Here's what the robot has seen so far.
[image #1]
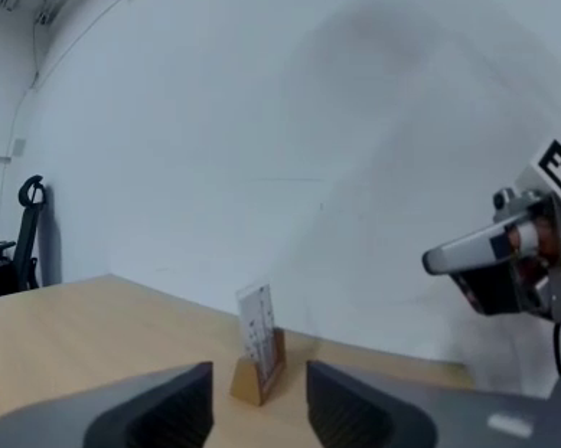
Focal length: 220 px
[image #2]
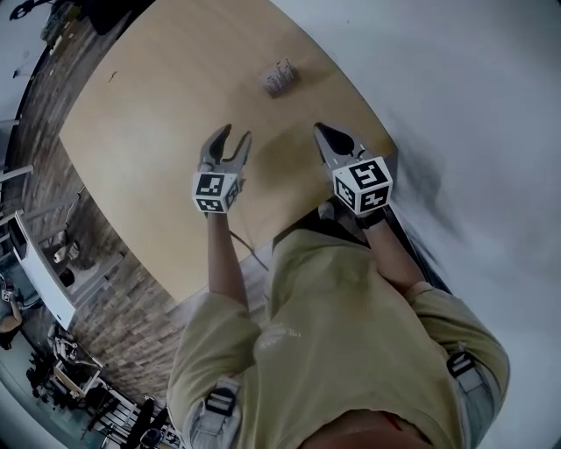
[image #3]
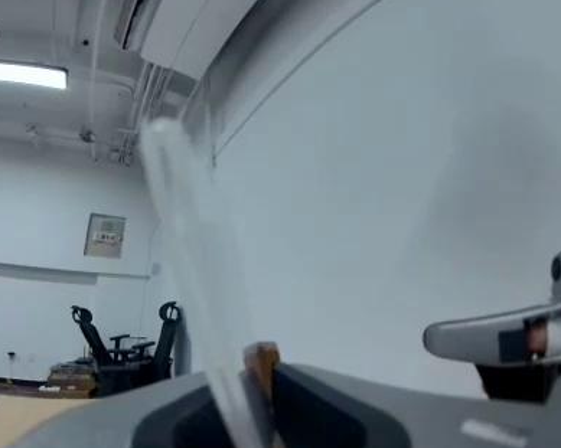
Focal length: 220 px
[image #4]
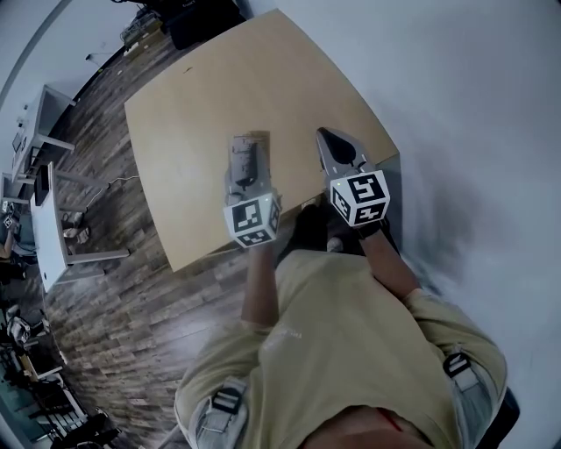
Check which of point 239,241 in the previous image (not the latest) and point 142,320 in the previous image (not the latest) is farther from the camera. Point 142,320 in the previous image (not the latest).
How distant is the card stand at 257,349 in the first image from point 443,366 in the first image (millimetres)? 346 mm.
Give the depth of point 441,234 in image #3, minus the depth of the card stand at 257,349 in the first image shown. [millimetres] 169 mm.
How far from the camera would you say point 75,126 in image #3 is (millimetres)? 1849 mm.
